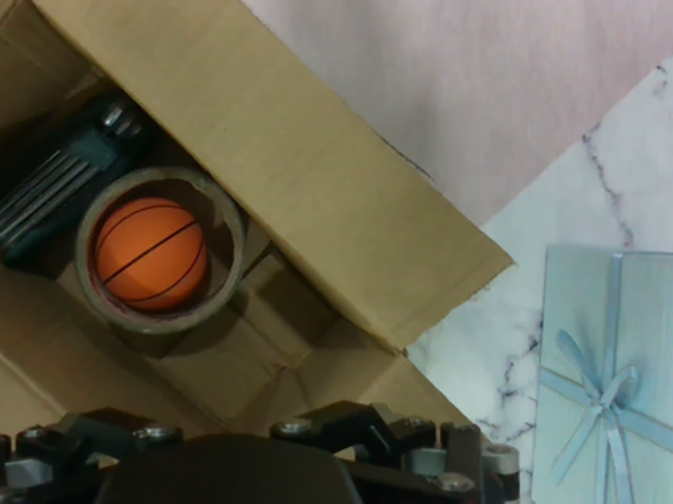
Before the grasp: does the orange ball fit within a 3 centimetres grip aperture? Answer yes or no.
no
